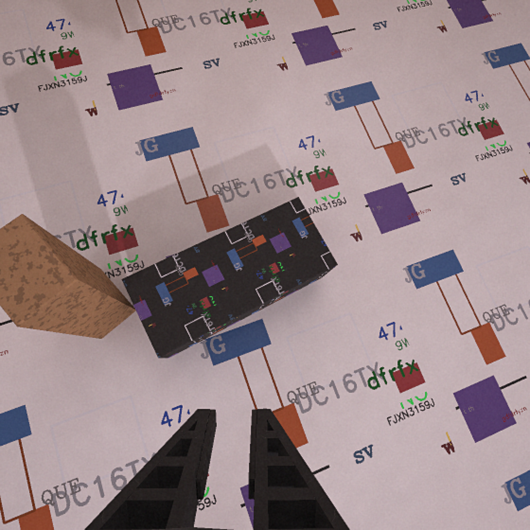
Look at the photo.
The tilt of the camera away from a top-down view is 15 degrees.
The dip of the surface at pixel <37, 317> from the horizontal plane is 89 degrees.
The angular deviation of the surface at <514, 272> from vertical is 90 degrees.
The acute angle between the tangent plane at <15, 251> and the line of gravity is 90 degrees.
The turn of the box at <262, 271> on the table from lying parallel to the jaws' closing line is 28 degrees.
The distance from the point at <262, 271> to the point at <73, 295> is 13.8 cm.
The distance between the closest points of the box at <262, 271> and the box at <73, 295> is 0.8 cm.
